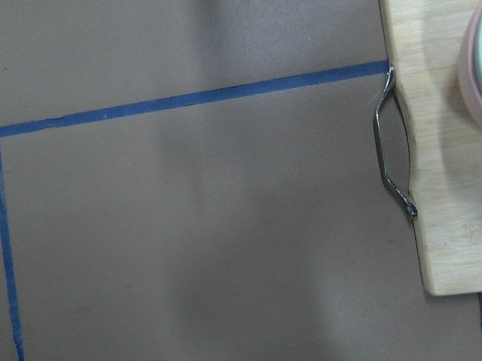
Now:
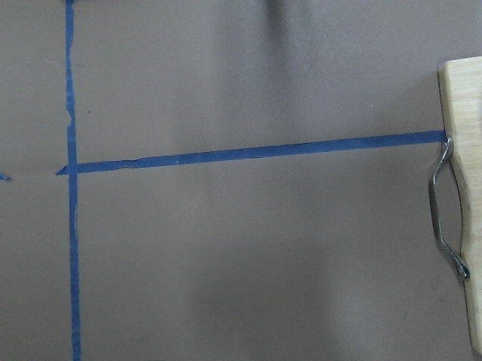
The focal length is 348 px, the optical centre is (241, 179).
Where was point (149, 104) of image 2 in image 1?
[70, 54]
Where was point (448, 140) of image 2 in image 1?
[390, 69]
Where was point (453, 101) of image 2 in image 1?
[393, 24]
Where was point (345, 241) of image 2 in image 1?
[288, 187]
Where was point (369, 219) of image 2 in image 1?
[312, 162]
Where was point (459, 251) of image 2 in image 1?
[407, 189]
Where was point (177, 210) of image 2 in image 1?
[109, 168]
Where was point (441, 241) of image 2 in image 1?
[387, 178]
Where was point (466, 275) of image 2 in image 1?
[413, 213]
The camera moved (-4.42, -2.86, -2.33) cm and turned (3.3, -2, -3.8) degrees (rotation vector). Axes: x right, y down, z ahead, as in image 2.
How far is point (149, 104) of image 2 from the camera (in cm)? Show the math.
Match in image 1: (70, 54)
Lens distortion: small
Without the rotation = (70, 54) rotated by (-3.3, 2, 3.8) degrees = (96, 68)
Parallax in x = 96 - 149 = -53 px
Pixels from centre = 96 - 241 = -145 px
Depth = (focal length * move right - pixels from centre * move ahead) / parallax = (348 * (-4.42) - (-145) * (-2.33)) / (-53) = (-1538.16 - 337.85) / (-53) = -1876.01 / (-53) = 35.4 cm
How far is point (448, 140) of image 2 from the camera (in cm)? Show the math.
Match in image 1: (390, 69)
Lens distortion: small
Without the rotation = (390, 69) rotated by (-3.3, 2, 3.8) degrees = (408, 100)
Parallax in x = 408 - 448 = -40 px
Pixels from centre = 408 - 241 = 167 px
Depth = (focal length * move right - pixels from centre * move ahead) / parallax = (348 * (-4.42) - 167 * (-2.33)) / (-40) = (-1538.16 - (-389.11)) / (-40) = -1149.05 / (-40) = 28.7 cm
